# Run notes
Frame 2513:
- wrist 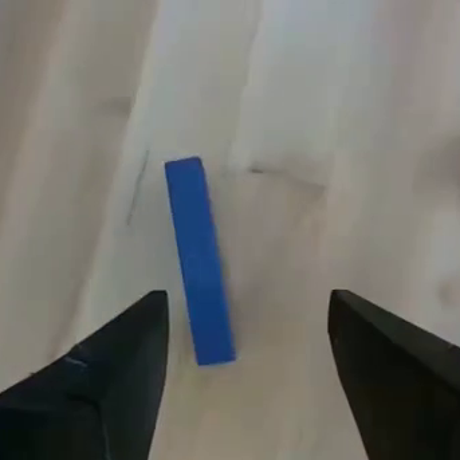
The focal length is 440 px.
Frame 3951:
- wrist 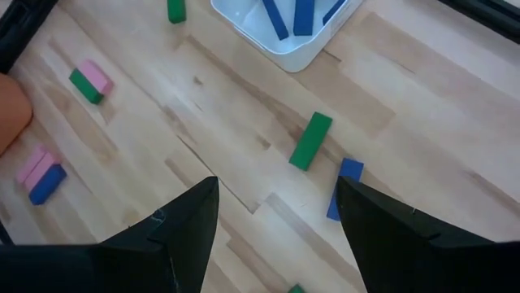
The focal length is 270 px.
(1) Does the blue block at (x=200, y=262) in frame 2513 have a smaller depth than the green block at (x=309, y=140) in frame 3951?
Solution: Yes
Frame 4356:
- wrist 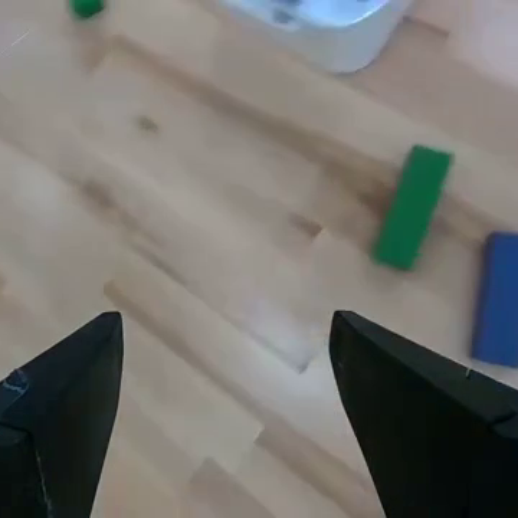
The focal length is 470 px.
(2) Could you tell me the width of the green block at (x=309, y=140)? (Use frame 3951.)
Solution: 2.6 centimeters
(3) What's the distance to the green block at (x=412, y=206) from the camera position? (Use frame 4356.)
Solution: 27.9 centimeters
